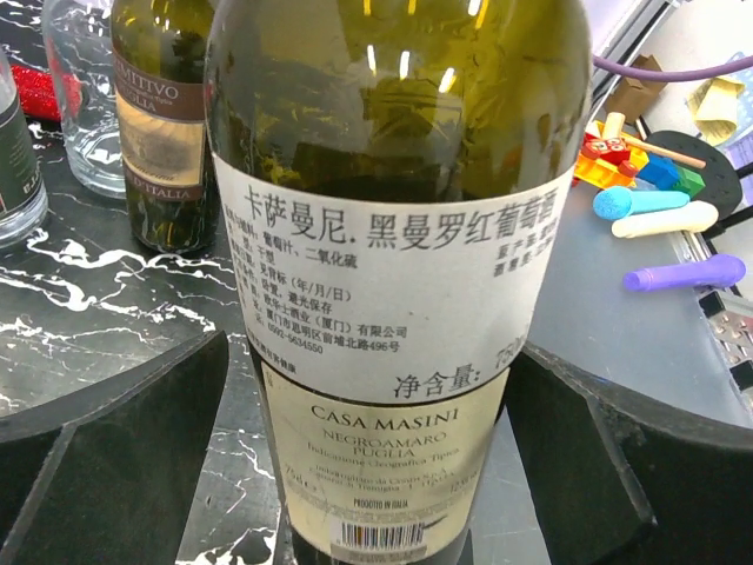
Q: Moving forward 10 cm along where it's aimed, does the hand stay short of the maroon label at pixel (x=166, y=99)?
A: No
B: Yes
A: B
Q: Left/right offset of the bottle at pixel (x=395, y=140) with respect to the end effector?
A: 0.6 cm right
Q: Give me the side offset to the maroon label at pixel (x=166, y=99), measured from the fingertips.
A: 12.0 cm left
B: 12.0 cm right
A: A
